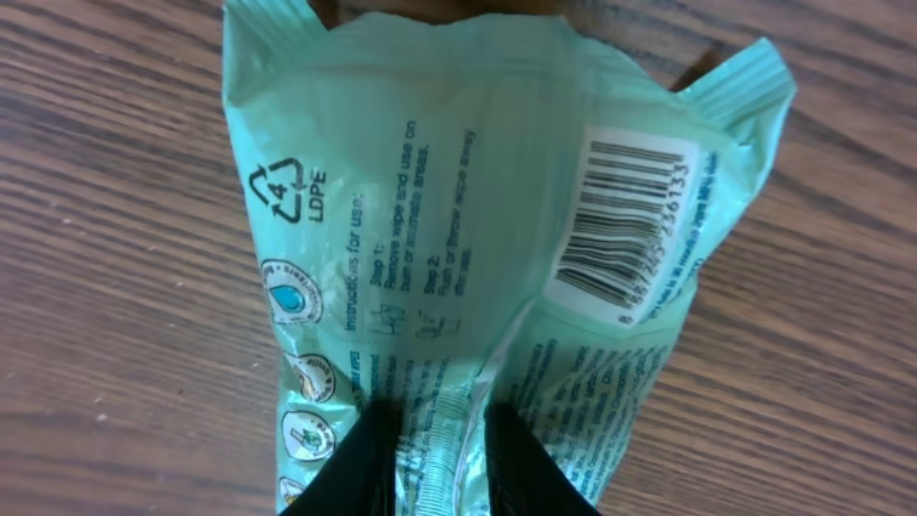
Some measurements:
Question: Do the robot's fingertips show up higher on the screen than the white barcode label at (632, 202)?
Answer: No.

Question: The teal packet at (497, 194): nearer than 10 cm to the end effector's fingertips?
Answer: Yes.

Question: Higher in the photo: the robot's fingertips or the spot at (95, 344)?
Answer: The spot at (95, 344).

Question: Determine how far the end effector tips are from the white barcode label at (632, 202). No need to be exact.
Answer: About 6 cm.

